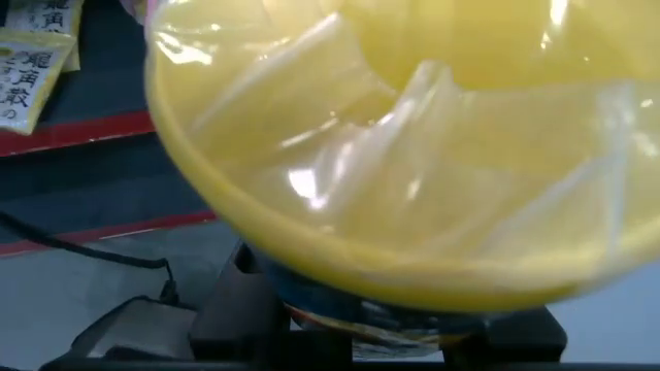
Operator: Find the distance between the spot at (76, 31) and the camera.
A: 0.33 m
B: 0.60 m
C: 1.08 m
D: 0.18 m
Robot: B
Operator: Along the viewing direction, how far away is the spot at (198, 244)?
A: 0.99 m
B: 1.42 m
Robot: A
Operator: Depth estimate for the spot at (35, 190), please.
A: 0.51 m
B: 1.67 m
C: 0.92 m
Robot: C
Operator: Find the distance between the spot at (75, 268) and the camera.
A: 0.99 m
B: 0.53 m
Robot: A
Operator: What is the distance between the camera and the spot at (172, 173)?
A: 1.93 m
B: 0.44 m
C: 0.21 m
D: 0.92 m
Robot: D
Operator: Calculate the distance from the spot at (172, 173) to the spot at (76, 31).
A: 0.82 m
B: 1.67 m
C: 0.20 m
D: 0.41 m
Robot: D
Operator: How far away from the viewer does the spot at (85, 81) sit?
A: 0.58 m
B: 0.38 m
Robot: A
